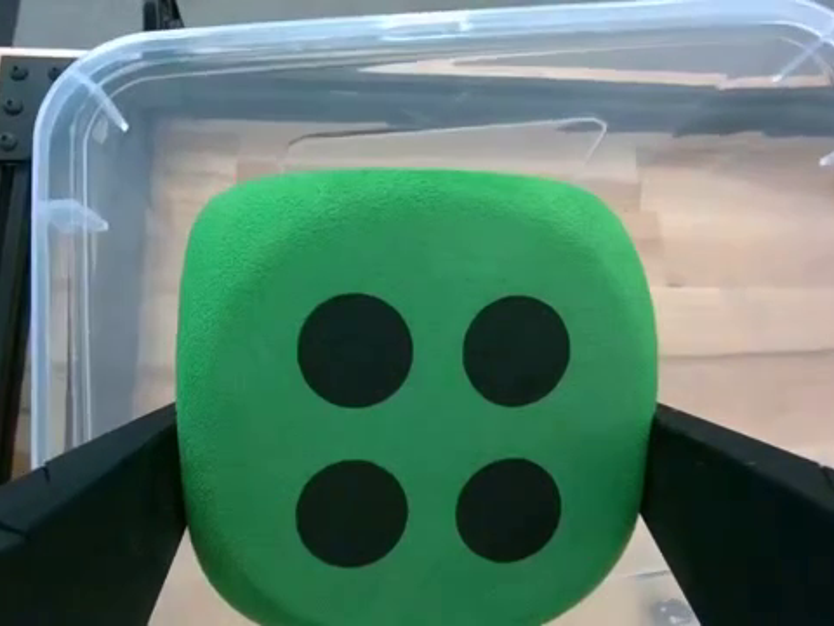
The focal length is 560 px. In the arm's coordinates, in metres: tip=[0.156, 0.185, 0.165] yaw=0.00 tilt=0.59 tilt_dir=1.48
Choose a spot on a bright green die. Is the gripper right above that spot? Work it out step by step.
Bright green die: at (419, 442)
Where the gripper would land: (415, 415)
Gap right in the image: about -0.003 m
Gap up in the image: about -0.005 m
Image right, in the arm's axes = (cos(yaw), sin(yaw)) = (cos(0.00), sin(0.00)) = (1.000, 0.000)
Image up, in the arm's axes = (-sin(yaw), cos(yaw)) = (0.000, 1.000)
Move = gap right * image right + gap up * image up = -0.003 * (1.000, 0.000) + (-0.005) * (0.000, 1.000) = (-0.003, -0.005) m
Goal = tip + move = (0.156, 0.185) + (-0.003, -0.005) = (0.153, 0.180) m
Distance to move = sqrt((-0.003)^2 + (-0.005)^2) = 0.006 m
Lined up (within 0.02 m)? 0.006 < 0.02, so yes
